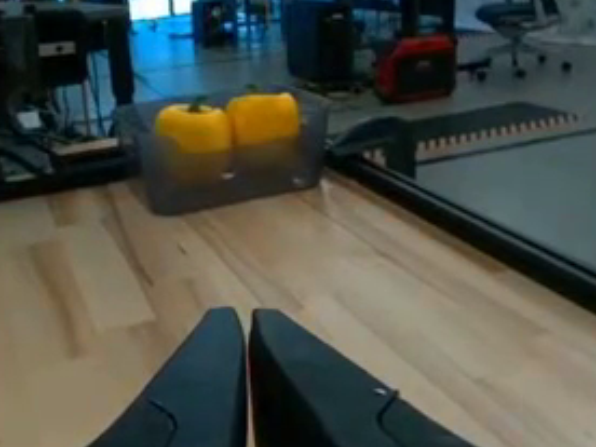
From where the picture was taken, point (x=301, y=78) is about 4.9 metres away.
Point (x=579, y=229) and point (x=160, y=163) are 2.2 metres apart.
The 3D distance between point (x=301, y=78) and point (x=517, y=72) comes to 1.4 metres.
Depth-wise, point (x=543, y=104) exceeds point (x=253, y=305) by 3.7 metres.
Point (x=579, y=229) is at a depth of 2.6 metres.
Relative to the camera, point (x=238, y=277) sits at a depth of 0.5 metres.
The real-world distance between point (x=543, y=104) and point (x=238, y=277) is approximately 4.0 metres.
Point (x=517, y=72) appears at a camera distance of 4.9 metres.
